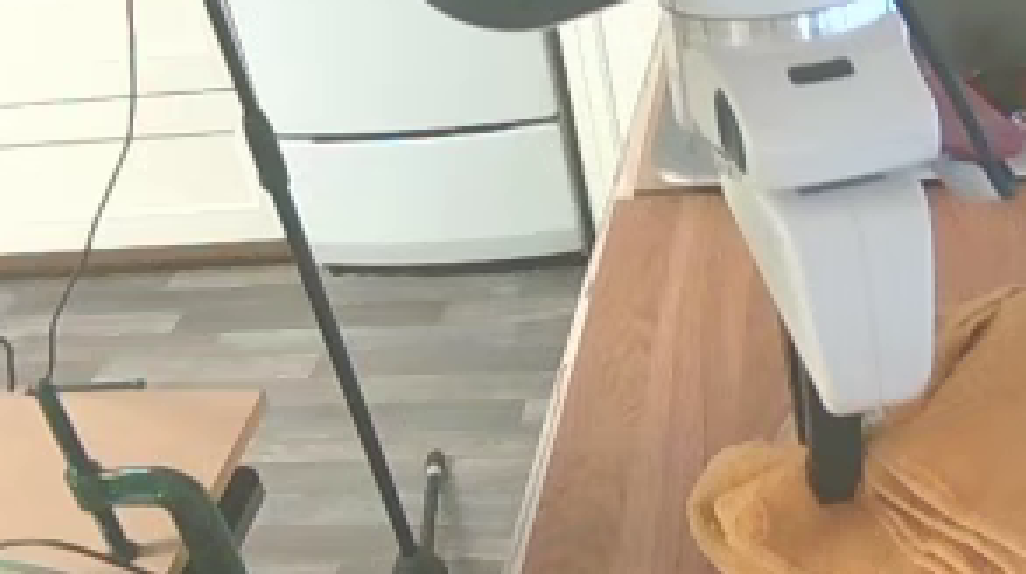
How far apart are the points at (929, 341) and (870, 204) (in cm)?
5.0
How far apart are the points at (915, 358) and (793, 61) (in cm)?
10.6
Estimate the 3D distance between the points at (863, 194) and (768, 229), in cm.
7.9
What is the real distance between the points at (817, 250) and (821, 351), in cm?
3.4
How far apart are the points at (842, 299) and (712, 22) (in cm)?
10.4
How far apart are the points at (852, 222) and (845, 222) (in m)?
0.002
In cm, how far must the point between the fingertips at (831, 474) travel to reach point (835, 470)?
1.1
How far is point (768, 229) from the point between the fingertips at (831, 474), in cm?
13.1
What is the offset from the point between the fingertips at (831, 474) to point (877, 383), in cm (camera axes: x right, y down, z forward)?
0.3, -5.9, -13.3
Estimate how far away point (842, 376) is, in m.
0.44
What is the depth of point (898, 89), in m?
0.44
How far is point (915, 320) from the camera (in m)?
0.44
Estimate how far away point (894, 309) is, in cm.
43.5
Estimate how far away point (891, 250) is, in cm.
43.1
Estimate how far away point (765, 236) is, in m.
0.52
